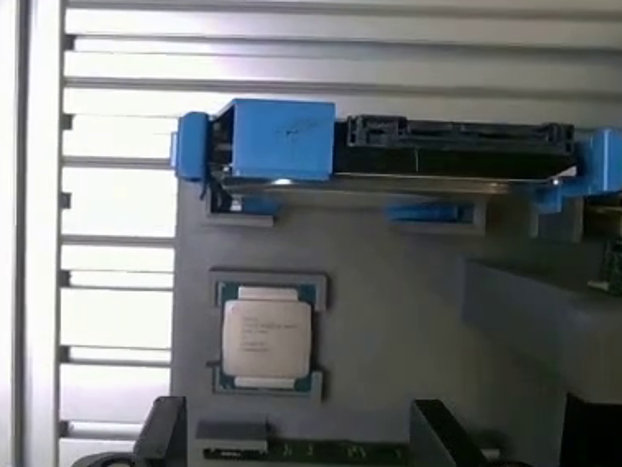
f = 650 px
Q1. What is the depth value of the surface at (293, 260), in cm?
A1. 32.2 cm.

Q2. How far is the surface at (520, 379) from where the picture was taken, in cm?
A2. 33.3 cm.

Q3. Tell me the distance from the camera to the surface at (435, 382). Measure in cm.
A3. 33.1 cm.

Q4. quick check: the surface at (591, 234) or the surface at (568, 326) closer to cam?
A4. The surface at (568, 326).

